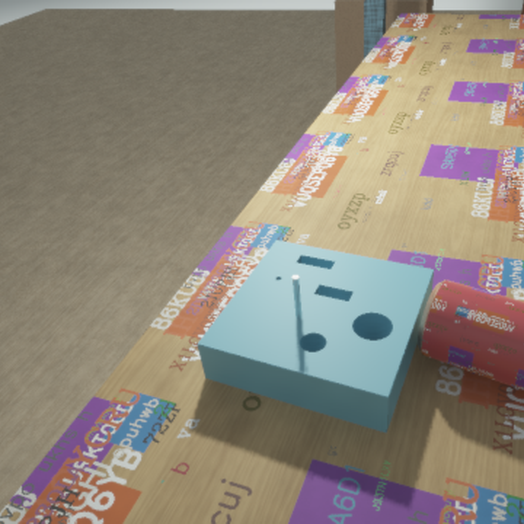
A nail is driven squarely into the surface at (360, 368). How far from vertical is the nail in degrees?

0 deg

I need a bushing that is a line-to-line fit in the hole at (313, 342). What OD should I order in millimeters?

22 mm

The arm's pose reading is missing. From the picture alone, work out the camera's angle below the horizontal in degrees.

36 deg

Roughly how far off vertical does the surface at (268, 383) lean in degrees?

0 deg

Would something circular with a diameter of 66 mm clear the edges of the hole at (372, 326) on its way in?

nope

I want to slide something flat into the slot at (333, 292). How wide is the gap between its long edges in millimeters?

14 mm

